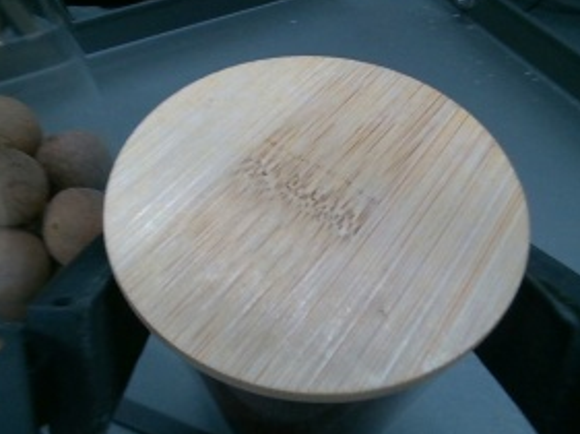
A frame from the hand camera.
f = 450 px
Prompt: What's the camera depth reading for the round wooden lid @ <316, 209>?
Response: 71mm

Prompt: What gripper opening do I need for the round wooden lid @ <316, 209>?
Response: 56mm

